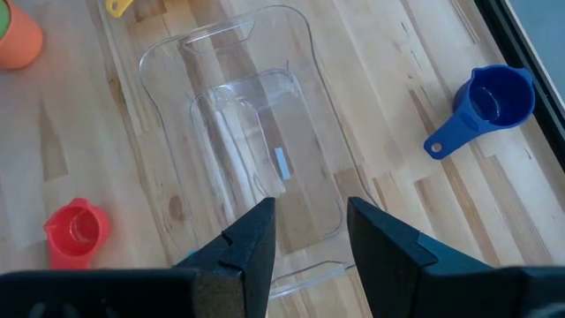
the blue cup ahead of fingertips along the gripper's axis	27.2 cm
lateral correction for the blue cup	right by 25.4 cm
